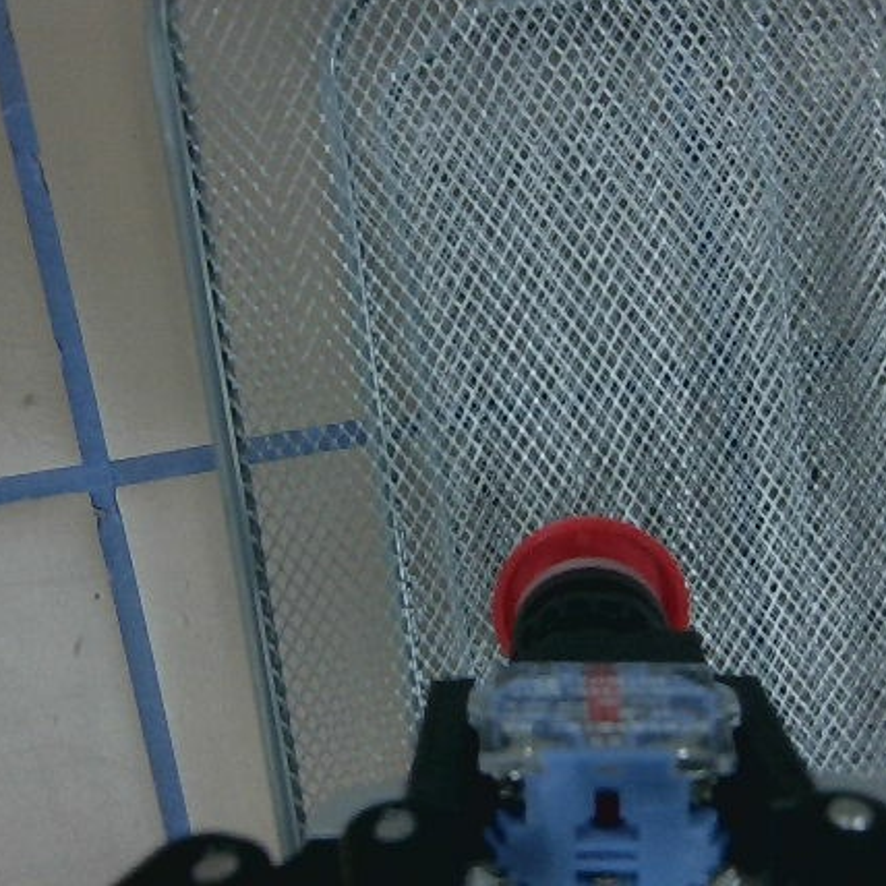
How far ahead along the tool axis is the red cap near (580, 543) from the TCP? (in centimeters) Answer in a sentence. Along where the gripper points, the separation between its tips and the red cap near (580, 543) is 4cm.
